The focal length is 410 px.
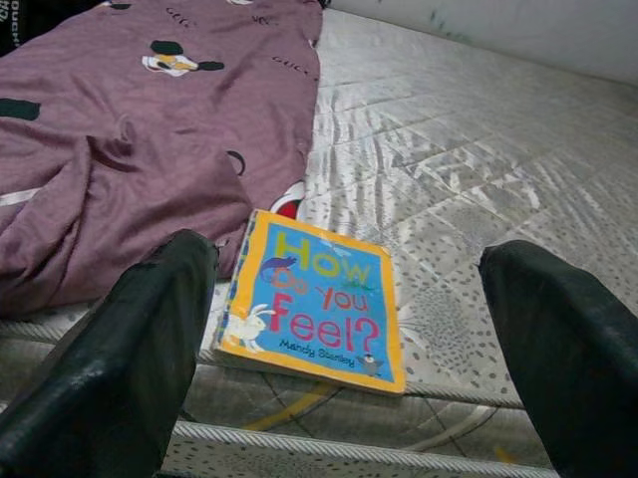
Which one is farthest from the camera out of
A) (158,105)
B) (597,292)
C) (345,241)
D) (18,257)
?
(158,105)

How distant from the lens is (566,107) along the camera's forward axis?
1.118 meters

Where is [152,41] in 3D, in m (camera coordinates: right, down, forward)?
(-0.309, -0.361, 0.754)

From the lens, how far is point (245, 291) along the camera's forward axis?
0.365 meters

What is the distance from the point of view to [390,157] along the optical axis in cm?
66.4

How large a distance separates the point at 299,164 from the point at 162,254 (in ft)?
1.525

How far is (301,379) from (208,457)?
0.440 feet

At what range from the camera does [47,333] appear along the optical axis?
323mm

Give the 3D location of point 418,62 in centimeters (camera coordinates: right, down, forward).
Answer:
(27.1, -47.4, 110.9)

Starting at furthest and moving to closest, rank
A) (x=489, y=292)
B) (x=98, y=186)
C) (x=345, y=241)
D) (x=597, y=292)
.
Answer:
1. (x=345, y=241)
2. (x=98, y=186)
3. (x=489, y=292)
4. (x=597, y=292)

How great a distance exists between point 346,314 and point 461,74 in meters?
0.960

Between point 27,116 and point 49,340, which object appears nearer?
point 49,340

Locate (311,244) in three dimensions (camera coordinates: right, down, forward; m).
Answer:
(-0.008, 0.010, 0.443)

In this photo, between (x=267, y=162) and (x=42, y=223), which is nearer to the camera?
(x=42, y=223)

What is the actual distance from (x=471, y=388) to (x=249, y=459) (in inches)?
8.49

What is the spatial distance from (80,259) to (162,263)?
0.300 m

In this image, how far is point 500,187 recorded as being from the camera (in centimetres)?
67.2

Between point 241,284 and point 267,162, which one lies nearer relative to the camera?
point 241,284

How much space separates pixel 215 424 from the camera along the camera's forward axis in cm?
35.2

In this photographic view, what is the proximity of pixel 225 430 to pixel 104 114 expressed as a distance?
1.393 feet

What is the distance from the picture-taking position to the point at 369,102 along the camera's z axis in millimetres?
820

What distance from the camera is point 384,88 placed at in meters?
0.899

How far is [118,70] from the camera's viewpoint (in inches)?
25.00
